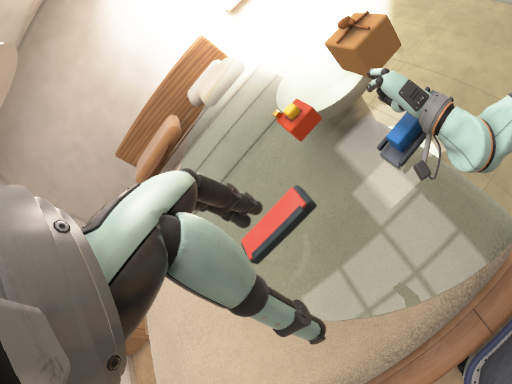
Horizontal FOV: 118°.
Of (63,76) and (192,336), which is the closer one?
(192,336)

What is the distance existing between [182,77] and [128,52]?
78.5 cm

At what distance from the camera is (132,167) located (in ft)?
9.774

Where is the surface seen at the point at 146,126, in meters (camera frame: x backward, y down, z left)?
(-2.355, -0.683, 1.142)

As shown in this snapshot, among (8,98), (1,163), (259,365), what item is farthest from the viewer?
(1,163)

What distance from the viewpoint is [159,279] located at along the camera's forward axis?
0.064m

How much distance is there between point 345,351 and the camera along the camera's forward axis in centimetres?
50.7

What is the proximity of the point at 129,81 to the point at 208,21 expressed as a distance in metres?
1.121

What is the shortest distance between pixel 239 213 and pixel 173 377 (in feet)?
3.749

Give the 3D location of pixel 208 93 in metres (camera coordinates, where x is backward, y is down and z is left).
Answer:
(-1.736, -0.738, 0.356)

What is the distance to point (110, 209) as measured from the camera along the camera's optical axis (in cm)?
6.7

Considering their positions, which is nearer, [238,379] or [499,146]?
[499,146]

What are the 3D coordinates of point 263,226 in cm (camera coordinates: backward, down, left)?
(-49.6, 6.9, -1.5)

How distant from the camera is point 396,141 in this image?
357mm

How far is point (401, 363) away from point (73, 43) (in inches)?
137.67

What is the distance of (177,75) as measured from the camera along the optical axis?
2.178 meters

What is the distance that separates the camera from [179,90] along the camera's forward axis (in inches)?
89.52

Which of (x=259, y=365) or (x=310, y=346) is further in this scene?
(x=259, y=365)

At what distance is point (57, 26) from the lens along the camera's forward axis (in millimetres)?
1643

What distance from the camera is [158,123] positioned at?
238.8 centimetres

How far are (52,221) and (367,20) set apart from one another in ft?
2.117

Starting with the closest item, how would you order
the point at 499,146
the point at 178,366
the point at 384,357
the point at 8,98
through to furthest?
1. the point at 499,146
2. the point at 384,357
3. the point at 178,366
4. the point at 8,98

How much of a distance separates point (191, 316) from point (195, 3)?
2884 millimetres
